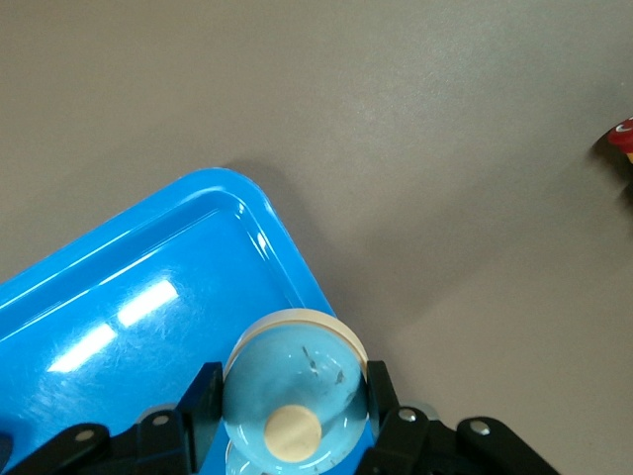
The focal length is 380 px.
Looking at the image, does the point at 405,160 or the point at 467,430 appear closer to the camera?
the point at 467,430

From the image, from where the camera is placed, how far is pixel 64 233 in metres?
0.253

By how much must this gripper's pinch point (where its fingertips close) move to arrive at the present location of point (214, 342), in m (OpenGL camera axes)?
(-0.060, -0.010, -0.093)

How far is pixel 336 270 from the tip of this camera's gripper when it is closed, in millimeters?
102

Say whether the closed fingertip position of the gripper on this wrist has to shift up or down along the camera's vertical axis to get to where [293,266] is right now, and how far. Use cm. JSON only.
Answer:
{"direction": "up", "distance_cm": 4.4}

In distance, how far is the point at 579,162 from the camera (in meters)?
0.251

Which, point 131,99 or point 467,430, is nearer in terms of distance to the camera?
point 467,430

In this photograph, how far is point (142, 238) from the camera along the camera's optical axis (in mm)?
234

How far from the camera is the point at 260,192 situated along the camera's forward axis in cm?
22.1

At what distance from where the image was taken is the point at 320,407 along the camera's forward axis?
12.7 cm

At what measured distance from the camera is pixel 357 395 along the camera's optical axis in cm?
13.4

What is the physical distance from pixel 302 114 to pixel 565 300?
216mm

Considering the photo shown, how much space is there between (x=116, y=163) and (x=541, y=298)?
0.298 m

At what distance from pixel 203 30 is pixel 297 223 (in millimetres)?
138

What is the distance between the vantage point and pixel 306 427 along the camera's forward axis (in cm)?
12.3

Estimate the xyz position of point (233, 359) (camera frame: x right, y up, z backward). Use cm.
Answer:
(-3.2, -4.5, -14.4)

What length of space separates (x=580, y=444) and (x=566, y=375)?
0.051 m

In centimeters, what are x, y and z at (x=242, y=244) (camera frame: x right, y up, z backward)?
(-5.0, -0.4, -25.3)

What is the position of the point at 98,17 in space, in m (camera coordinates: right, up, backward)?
(-0.142, 0.143, -0.244)

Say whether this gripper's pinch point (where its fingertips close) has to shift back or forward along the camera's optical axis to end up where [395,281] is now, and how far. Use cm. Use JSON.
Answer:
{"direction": "forward", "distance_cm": 9.2}

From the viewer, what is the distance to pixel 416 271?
10.05 inches

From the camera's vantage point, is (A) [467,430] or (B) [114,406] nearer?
(A) [467,430]

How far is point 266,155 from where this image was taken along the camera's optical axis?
25.0 cm

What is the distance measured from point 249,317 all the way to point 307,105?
144 millimetres

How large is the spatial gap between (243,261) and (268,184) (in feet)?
0.175
